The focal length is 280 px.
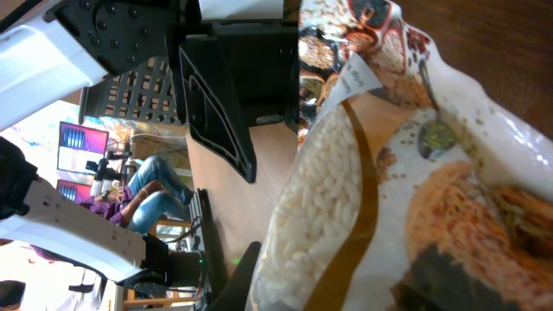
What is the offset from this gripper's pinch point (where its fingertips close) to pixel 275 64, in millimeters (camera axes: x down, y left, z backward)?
(-93, -1, -87)

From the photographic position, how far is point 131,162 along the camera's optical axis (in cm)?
218.0

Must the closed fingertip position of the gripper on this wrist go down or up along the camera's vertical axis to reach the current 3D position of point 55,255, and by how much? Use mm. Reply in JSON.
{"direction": "down", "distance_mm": 97}

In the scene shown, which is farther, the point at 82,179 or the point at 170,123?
the point at 82,179

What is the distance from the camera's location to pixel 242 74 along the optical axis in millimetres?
179

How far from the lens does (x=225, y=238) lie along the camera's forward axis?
53.6 centimetres

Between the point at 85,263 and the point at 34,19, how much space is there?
1.070 ft

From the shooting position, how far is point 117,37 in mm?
211

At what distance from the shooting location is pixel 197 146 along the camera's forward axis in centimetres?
81.7

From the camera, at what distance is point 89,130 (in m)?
2.324

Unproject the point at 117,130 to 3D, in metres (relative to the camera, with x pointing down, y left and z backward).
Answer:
(-0.222, 1.419, -2.521)

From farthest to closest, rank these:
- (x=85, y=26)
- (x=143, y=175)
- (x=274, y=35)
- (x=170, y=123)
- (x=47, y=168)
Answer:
(x=47, y=168) → (x=143, y=175) → (x=170, y=123) → (x=85, y=26) → (x=274, y=35)

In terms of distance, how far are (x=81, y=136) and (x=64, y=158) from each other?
8.98 inches

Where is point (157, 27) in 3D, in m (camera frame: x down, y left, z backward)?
(-0.098, 0.089, -0.213)

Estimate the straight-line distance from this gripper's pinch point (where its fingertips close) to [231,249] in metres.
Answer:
0.446

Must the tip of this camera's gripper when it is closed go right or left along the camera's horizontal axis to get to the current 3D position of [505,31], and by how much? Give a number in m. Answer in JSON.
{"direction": "right", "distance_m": 0.176}

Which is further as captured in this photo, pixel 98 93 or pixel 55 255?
pixel 98 93

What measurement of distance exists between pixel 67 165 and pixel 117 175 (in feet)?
1.844

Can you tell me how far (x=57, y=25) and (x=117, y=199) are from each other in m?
2.071

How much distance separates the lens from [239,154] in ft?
0.451

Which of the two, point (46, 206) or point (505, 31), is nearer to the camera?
point (505, 31)

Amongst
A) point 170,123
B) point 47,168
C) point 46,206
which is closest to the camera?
point 46,206

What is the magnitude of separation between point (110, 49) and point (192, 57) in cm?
11.1

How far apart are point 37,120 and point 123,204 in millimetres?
1021

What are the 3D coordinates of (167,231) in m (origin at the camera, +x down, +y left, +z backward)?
(0.551, 0.760, -1.990)

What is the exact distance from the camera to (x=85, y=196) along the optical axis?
2328 millimetres

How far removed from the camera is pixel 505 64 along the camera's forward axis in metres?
0.207
